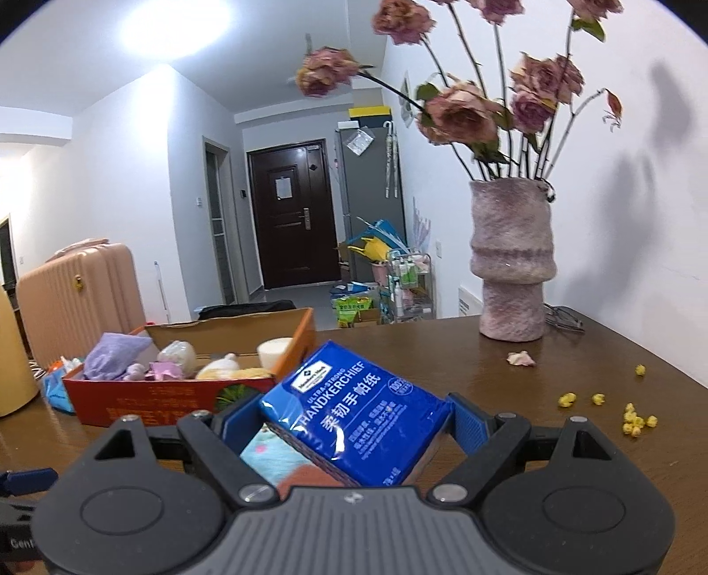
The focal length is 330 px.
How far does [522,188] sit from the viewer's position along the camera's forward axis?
376 mm

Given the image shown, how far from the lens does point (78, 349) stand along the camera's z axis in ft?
1.546

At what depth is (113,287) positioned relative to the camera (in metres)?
0.492

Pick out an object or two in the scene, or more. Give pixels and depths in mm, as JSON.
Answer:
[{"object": "blue handkerchief tissue pack", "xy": [363, 412], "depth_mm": 122}, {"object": "petal", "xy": [520, 358], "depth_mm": 386}, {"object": "light blue plush toy", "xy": [275, 456], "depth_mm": 233}]

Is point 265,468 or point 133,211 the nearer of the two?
point 265,468

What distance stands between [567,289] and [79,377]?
892 mm

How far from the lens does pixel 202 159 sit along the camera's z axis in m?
2.967

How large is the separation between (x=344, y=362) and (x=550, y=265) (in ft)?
1.330

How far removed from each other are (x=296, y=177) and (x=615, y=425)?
480.1cm

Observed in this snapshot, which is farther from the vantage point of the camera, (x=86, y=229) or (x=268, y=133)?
(x=268, y=133)

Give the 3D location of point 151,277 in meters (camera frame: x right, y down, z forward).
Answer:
(-1.820, -0.370, 2.540)

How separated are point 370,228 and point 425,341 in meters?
2.252

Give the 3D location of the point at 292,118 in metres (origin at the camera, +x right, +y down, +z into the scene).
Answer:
(-0.900, -2.889, 4.045)

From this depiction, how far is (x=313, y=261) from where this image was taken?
4.777m

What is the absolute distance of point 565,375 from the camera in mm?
344

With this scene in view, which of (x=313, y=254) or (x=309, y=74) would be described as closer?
(x=309, y=74)

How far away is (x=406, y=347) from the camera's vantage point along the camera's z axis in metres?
0.492

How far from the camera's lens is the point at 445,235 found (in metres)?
1.629
